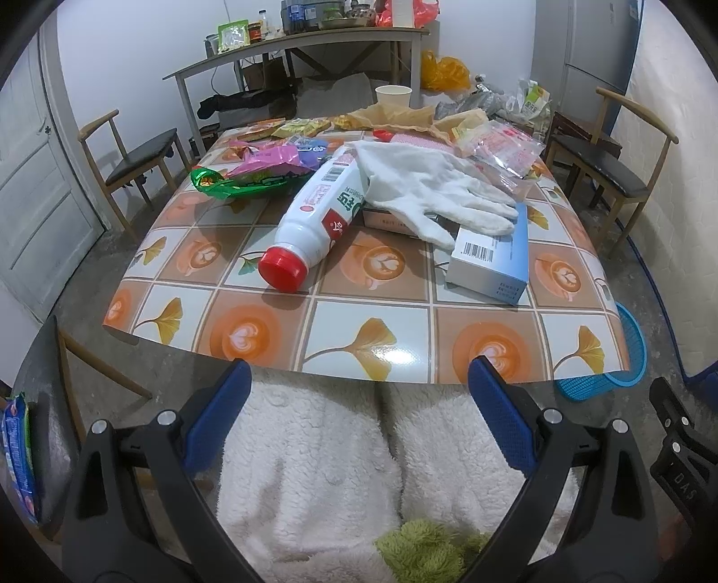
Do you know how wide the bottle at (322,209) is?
5.3 centimeters.

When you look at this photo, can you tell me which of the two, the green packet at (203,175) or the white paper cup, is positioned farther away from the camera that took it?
The white paper cup.

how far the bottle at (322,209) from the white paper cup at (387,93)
38.3 centimeters.

